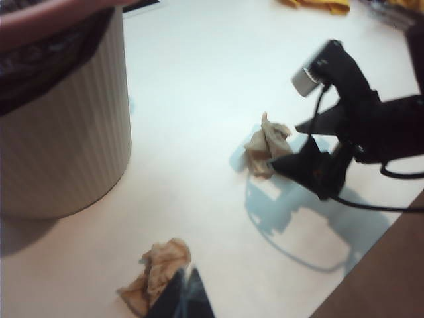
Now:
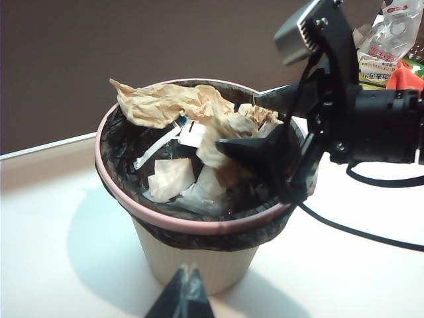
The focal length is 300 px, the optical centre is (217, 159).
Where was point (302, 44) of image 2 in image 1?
moved
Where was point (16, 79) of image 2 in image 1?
out of view
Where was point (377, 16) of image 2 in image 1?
out of view
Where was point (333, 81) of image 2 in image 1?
moved
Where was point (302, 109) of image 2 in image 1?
moved
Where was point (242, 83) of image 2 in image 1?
out of view
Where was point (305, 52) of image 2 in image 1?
moved
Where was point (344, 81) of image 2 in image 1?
moved
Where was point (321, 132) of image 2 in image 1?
moved
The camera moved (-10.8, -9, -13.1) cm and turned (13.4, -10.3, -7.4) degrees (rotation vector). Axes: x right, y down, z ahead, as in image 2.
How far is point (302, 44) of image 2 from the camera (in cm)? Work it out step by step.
In image 1: it moved, so can't triangulate
Estimated depth ≈ 21.6 cm
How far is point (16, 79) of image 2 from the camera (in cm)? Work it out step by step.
In image 1: out of view, so can't triangulate
Estimated depth ≈ 53.3 cm
